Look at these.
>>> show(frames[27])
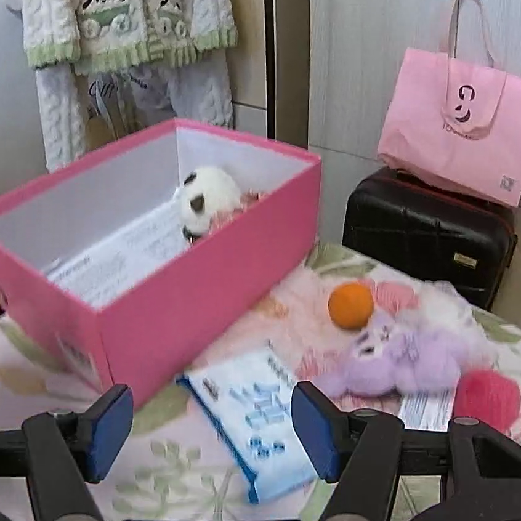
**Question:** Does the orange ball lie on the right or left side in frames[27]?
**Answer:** Right.

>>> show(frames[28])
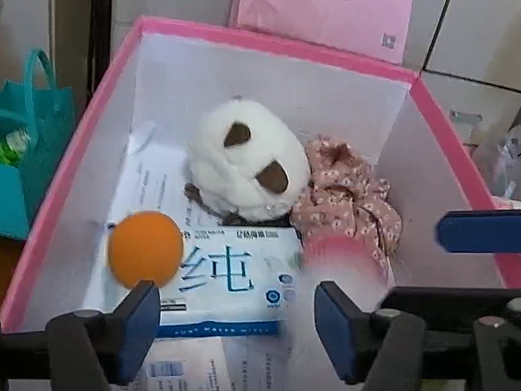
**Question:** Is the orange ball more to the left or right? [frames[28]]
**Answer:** Left.

